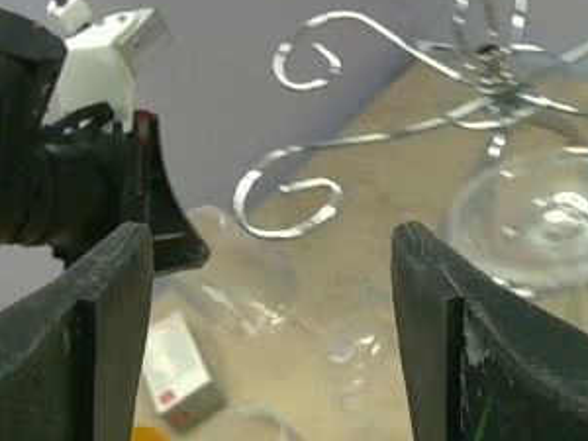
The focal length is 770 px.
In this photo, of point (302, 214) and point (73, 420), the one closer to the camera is point (73, 420).
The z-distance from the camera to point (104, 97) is 434 millimetres.
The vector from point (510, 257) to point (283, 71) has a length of 725 millimetres.
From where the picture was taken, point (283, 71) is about 942 millimetres away.
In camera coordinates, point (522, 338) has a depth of 90 millimetres.
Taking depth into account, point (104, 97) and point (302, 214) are 468 millimetres apart.
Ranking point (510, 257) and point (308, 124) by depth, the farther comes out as point (308, 124).
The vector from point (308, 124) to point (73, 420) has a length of 915 millimetres.
